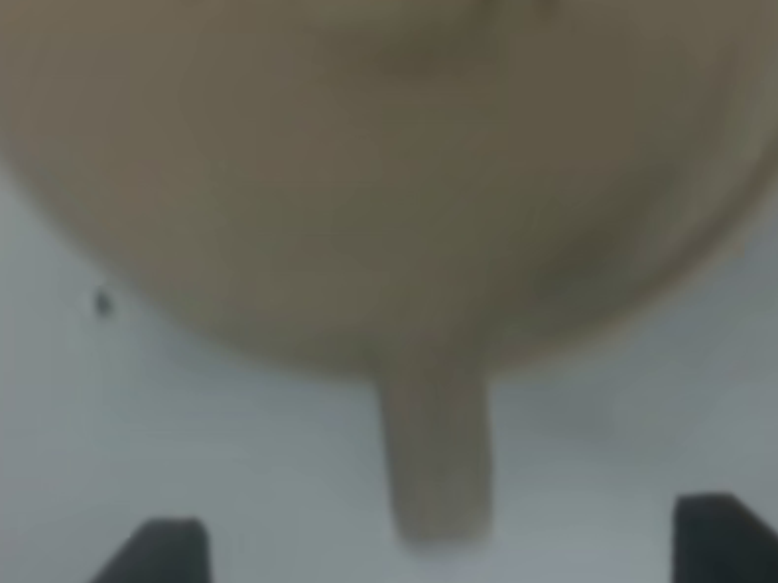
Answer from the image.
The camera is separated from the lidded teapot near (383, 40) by 15.4cm.
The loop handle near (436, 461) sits 16.9cm from the camera.
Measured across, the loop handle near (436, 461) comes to 1.5cm.
